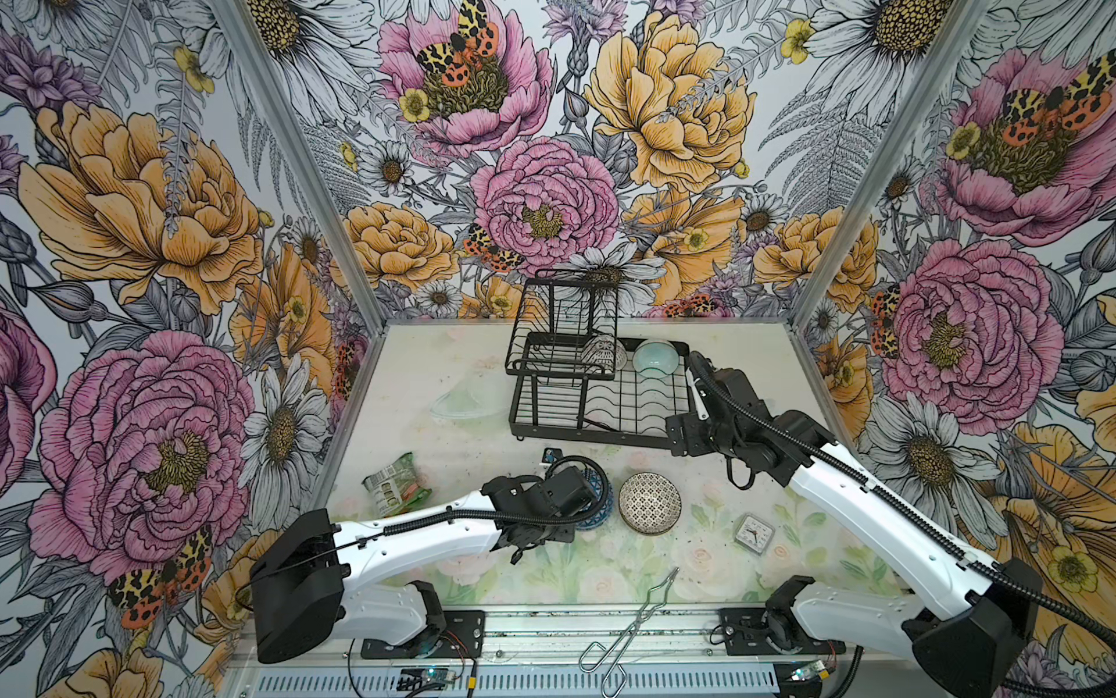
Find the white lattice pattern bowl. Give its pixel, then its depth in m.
(612, 355), 0.833 m
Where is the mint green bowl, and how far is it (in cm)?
(646, 360), 109.5 cm
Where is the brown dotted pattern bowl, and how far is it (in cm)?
(650, 504), 87.6 cm
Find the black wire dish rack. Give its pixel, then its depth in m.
(568, 367), 0.870 m
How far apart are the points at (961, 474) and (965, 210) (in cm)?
45.4
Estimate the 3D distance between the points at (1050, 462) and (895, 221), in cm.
52.0
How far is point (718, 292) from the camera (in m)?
1.219
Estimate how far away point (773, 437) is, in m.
0.519
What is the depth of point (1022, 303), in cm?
66.1
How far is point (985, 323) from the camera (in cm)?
71.9
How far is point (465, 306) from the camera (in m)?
1.252
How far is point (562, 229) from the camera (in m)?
1.056
